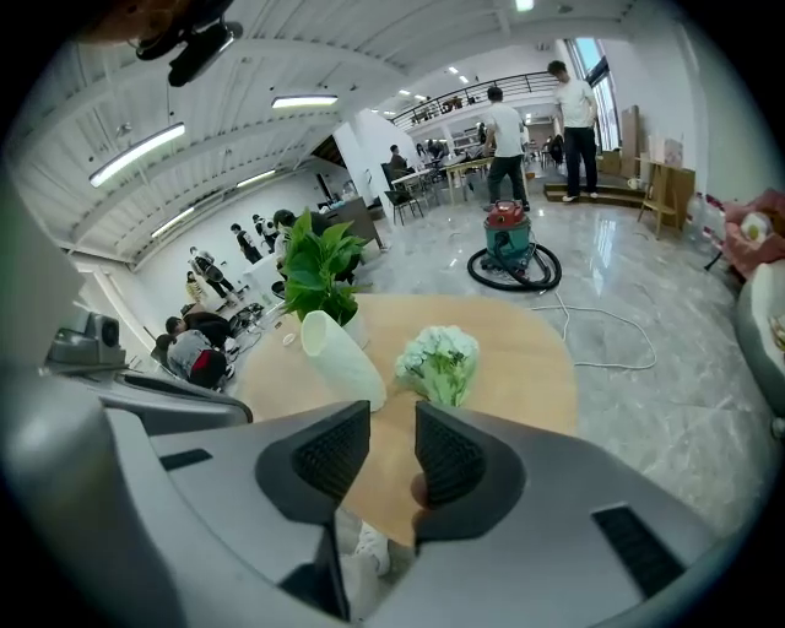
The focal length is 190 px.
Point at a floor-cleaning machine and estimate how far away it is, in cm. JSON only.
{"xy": [508, 252], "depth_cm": 109.7}
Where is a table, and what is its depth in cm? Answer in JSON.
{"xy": [541, 367], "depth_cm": 26.2}
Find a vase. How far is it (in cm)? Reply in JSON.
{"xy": [341, 358], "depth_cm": 23.2}
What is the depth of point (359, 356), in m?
0.258
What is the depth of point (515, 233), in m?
1.004
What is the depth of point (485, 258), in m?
1.266
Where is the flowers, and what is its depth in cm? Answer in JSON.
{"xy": [439, 358], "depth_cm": 26.0}
